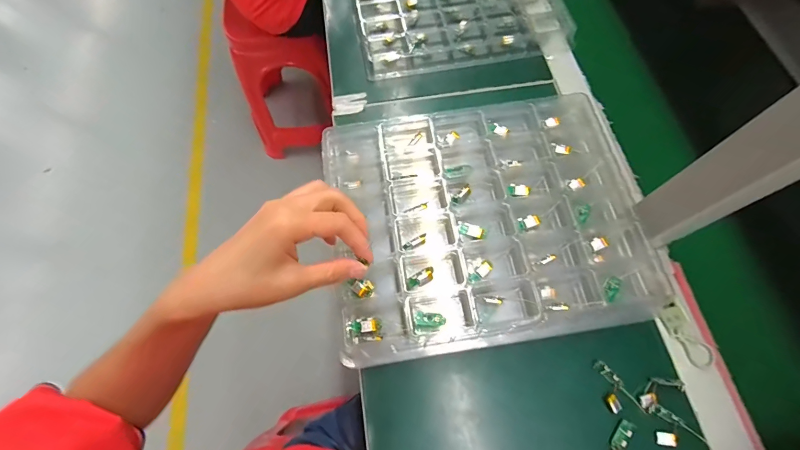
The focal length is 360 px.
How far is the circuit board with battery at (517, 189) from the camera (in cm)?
37.5
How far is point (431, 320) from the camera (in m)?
0.32
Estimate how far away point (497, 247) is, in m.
0.35
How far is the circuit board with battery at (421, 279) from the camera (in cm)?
34.2
